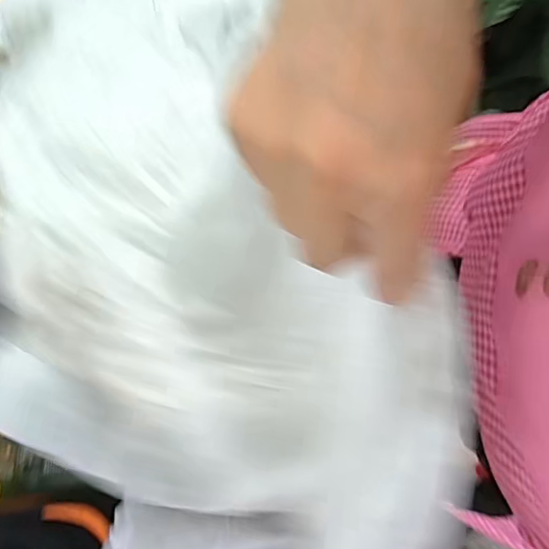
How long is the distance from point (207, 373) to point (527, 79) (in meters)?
0.930

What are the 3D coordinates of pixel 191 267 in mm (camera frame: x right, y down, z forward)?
(-47, -4, 269)

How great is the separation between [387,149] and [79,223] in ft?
0.651

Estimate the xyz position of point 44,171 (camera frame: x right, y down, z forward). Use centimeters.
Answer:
(-14.1, -6.2, 27.9)

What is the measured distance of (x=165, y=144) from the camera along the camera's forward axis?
25.5 cm

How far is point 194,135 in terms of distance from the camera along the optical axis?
249 millimetres

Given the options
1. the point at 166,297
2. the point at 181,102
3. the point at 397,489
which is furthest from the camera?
the point at 166,297

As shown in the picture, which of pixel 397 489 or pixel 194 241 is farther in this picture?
pixel 194 241

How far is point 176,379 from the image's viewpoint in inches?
11.20

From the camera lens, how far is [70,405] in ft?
0.856

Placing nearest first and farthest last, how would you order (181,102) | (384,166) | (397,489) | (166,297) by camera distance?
(384,166)
(397,489)
(181,102)
(166,297)

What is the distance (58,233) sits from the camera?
28.0cm

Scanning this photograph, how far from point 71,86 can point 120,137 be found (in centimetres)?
5.4

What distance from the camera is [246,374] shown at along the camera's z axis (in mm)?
285

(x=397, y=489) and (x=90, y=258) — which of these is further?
(x=90, y=258)

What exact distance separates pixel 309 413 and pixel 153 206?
141mm

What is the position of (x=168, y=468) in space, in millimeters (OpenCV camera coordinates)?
(-61, 106, 285)

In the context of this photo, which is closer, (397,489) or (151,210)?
(397,489)

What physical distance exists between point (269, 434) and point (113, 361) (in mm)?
96

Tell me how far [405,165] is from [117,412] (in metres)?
0.212

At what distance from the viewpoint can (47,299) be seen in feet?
0.917

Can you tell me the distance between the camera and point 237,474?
0.293 meters

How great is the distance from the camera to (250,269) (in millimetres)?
267
